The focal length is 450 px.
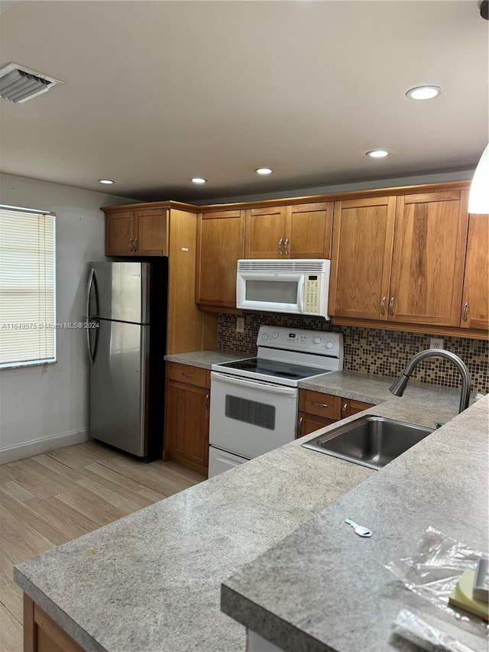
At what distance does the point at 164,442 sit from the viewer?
398 centimetres

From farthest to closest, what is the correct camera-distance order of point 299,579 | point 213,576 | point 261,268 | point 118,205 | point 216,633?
point 118,205 > point 261,268 > point 213,576 > point 216,633 > point 299,579

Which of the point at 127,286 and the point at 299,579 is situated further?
the point at 127,286

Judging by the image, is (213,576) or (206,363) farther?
(206,363)

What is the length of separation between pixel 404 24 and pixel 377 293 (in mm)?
1885

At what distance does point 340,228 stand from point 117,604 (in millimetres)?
2723

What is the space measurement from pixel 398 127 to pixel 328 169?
909 mm

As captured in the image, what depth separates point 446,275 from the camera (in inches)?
109

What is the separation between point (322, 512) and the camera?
810mm

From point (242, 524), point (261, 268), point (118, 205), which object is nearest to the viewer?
point (242, 524)

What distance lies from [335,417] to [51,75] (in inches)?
91.6

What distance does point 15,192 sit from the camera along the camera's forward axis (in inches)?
145

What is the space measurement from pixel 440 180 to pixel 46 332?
134 inches

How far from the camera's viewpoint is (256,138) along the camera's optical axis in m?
2.45

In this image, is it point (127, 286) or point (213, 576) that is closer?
point (213, 576)

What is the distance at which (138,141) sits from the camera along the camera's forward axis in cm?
256

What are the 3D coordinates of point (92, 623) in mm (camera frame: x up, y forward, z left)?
(-578, 881, 295)

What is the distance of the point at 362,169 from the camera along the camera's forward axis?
121 inches

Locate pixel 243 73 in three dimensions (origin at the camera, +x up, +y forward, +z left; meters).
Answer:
(0.93, 1.68, 0.00)

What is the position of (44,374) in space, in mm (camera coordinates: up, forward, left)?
(-436, 4035, 1781)

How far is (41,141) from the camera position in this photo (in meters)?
2.66

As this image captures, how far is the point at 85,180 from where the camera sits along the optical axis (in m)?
3.76

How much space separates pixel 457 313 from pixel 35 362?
3.35 meters
